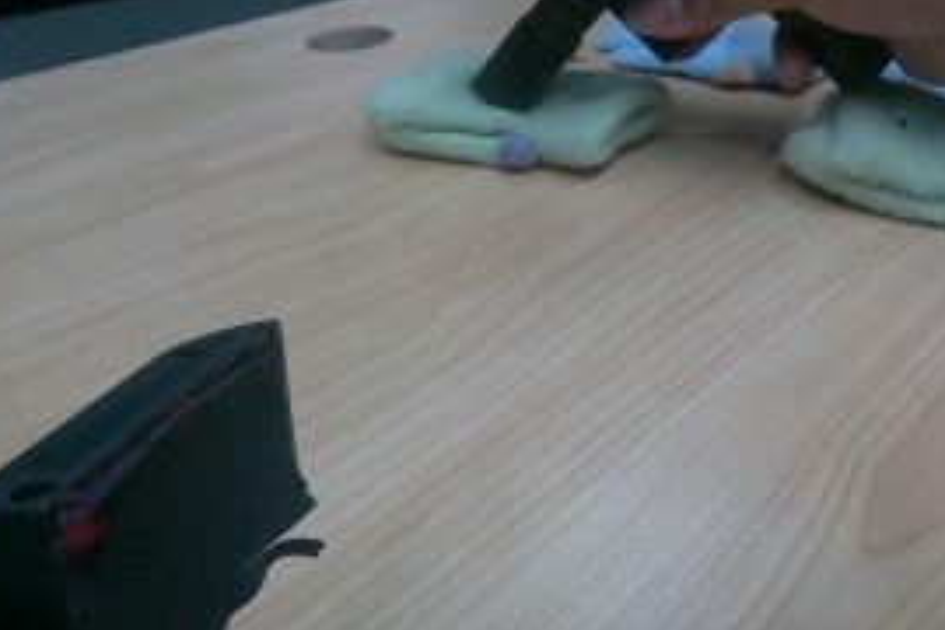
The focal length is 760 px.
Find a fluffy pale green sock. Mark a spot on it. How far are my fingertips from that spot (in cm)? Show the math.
Where the fingertips would meet: at (649, 380), depth ~ 11.4 cm
Fluffy pale green sock: at (603, 110), depth ~ 29.2 cm
Forward = object depth - fingertip depth = 29.2 - 11.4 = 17.8 cm
Right of the fingertips ~ -0.2 cm
Down from the fingertips ~ -9.2 cm
Total distance = sqrt(forward**2 + right**2 + down**2) = sqrt(17.8**2 + (-0.2)**2 + (-9.2)**2) = 20.0 cm
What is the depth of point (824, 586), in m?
0.146
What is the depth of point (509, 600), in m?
0.145
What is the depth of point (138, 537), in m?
0.065
